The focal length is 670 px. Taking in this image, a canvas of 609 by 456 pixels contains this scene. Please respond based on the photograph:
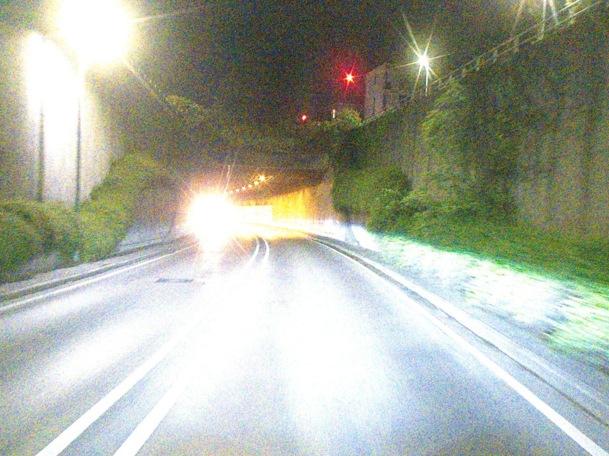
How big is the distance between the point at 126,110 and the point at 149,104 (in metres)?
4.69

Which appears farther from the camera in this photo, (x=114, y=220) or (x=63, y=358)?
(x=114, y=220)

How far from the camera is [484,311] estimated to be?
10220mm

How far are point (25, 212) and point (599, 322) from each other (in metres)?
12.6

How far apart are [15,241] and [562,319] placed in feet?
34.8

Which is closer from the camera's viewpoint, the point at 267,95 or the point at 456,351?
the point at 456,351

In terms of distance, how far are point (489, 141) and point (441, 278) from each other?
151 inches

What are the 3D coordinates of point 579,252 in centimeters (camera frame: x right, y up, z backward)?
(323, -27, -769)

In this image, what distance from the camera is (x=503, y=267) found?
1011 cm

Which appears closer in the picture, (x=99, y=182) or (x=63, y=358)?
(x=63, y=358)

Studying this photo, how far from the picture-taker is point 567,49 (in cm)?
1120

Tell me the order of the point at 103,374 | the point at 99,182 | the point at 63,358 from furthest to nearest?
the point at 99,182 → the point at 63,358 → the point at 103,374

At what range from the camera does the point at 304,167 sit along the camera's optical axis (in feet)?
163

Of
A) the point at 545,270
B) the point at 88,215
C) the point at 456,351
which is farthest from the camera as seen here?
the point at 88,215

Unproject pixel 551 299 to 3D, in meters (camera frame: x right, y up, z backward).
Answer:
(2.97, -0.83, -7.87)

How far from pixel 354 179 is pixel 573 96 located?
76.7ft

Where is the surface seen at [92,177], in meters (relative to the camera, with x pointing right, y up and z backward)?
(-7.16, 1.62, -22.95)

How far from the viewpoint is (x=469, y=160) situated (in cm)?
1749

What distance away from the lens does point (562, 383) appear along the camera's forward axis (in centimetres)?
606

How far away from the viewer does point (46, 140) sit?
18.5 meters

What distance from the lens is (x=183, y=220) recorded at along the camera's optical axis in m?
40.4

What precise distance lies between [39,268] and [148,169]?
11.1 meters

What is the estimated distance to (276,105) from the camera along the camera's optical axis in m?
54.6
